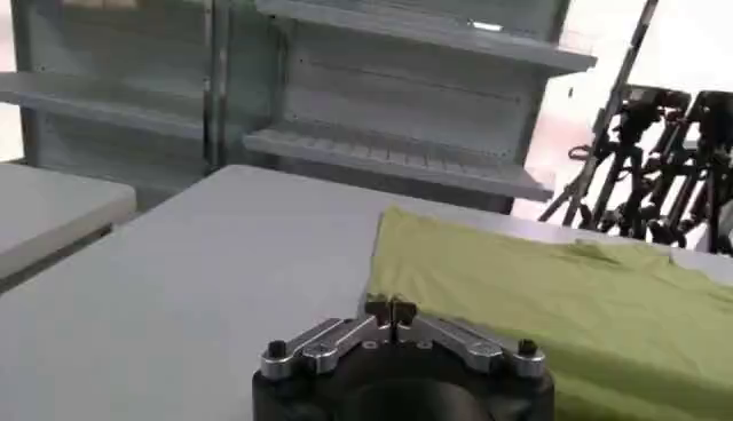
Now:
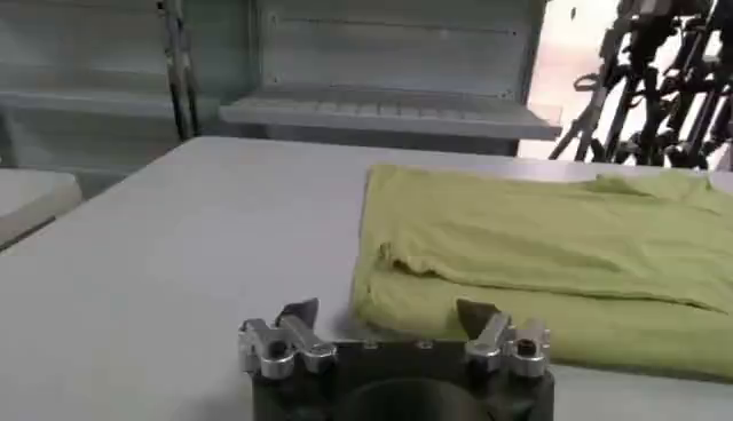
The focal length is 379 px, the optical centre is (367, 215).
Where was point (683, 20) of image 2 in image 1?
[666, 110]
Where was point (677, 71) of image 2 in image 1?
[659, 154]
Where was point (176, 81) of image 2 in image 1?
[210, 108]
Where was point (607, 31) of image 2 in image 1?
[600, 110]
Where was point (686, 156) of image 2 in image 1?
[666, 230]
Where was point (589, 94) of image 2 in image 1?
[581, 163]
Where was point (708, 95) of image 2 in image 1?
[687, 178]
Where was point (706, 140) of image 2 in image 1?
[684, 218]
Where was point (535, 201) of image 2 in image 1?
[521, 257]
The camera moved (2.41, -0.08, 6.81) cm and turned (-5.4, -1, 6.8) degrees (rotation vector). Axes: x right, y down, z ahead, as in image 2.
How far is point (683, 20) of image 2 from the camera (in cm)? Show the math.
In image 1: (666, 110)
Lens distortion: small
Without the rotation = (666, 110) rotated by (5.4, 1, -6.8) degrees = (671, 31)
Disparity in x = 671 - 683 = -12 px
Pixels from centre = 671 - 367 = 304 px
Depth = (focal length * move right - pixels from centre * move ahead) / disparity = (379 * 2.41 - 304 * 6.81) / (-12) = (913.39 - 2070.24) / (-12) = -1156.85 / (-12) = 96.4 cm
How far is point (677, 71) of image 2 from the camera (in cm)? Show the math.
In image 1: (659, 154)
Lens distortion: small
Without the rotation = (659, 154) rotated by (5.4, 1, -6.8) degrees = (665, 79)
Disparity in x = 665 - 677 = -12 px
Pixels from centre = 665 - 367 = 298 px
Depth = (focal length * move right - pixels from centre * move ahead) / disparity = (379 * 2.41 - 298 * 6.81) / (-12) = (913.39 - 2029.38) / (-12) = -1115.99 / (-12) = 93.0 cm
